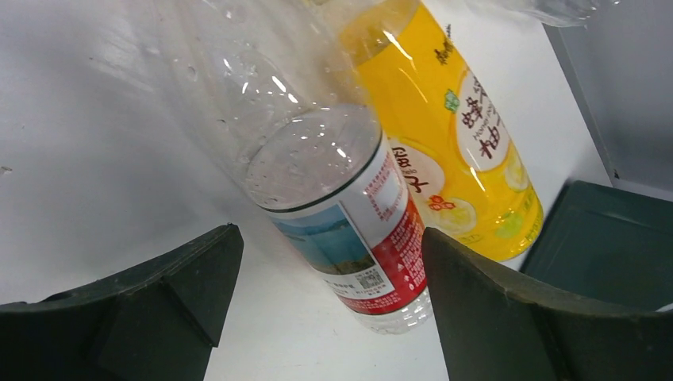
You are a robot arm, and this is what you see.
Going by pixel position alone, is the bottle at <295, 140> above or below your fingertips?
above

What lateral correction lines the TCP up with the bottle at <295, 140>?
left 1.2 centimetres

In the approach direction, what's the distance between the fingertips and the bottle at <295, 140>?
~1.2 centimetres

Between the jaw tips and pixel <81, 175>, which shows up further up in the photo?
pixel <81, 175>

